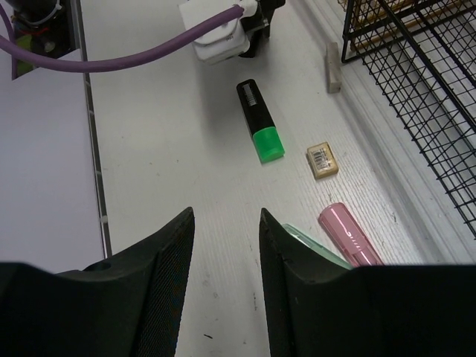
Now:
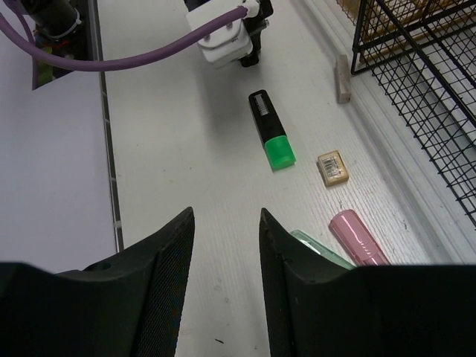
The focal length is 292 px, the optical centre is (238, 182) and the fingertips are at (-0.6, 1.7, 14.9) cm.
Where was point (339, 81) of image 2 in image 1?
[329, 70]
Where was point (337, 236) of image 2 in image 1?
[326, 229]
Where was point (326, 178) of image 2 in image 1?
[316, 170]
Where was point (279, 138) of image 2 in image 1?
[267, 130]
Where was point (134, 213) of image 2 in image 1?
[121, 207]
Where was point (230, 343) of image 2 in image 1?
[219, 338]
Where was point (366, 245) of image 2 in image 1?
[355, 239]
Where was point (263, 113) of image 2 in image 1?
[251, 103]
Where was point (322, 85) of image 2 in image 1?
[312, 74]
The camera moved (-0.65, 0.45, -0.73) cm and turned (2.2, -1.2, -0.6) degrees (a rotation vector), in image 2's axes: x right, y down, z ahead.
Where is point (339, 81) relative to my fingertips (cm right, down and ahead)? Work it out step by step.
Same point in image 1: (329, 70)
Lens distortion: small
With the camera's turn undone = (329, 70) rotated by (-2.2, 1.2, 0.6) degrees = (336, 83)
Disparity in x = 336 − 339 = -3 px, too small to triangulate
Depth by eye ≈ 32.6 cm
Right of the camera ≈ 11.4 cm
Down from the camera ≈ -11.4 cm
Offset = (right, down, depth) − fingertips = (11.4, -11.4, 32.6) − (-0.6, 1.7, 14.9) = (12.0, -13.1, 17.7) cm
Between the fingers? no
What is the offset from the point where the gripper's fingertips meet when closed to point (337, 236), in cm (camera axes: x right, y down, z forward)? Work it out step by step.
Same point in image 1: (326, 229)
Lens distortion: small
With the camera's turn undone = (326, 229) rotated by (-2.2, 1.2, 0.6) degrees = (333, 242)
Disparity in y = 242 − 236 = 6 px, too small to triangulate
Depth by eye ≈ 28.8 cm
Right of the camera = (x − centre x) × depth / focal length = (337 − 238) × 28.8 / 292 = 9.8 cm
Down from the camera = (y − centre y) × depth / focal length = (236 − 182) × 28.8 / 292 = 5.3 cm
Offset = (right, down, depth) − fingertips = (9.8, 5.3, 28.8) − (-0.6, 1.7, 14.9) = (10.4, 3.6, 13.9) cm
Between the fingers? no
